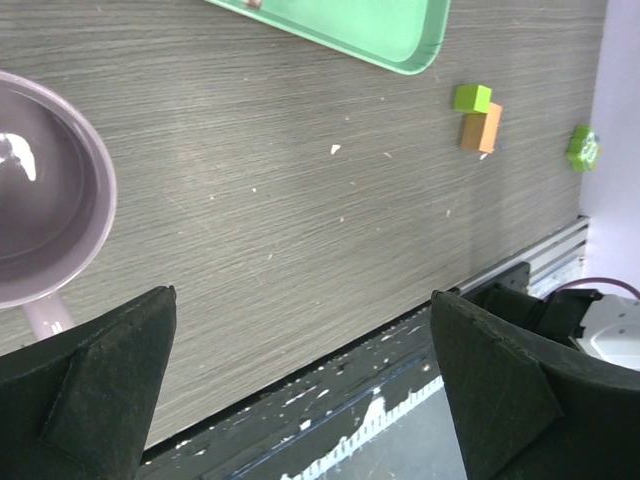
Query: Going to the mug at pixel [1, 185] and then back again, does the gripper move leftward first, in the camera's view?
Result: yes
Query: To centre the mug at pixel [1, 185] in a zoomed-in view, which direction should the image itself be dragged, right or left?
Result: right
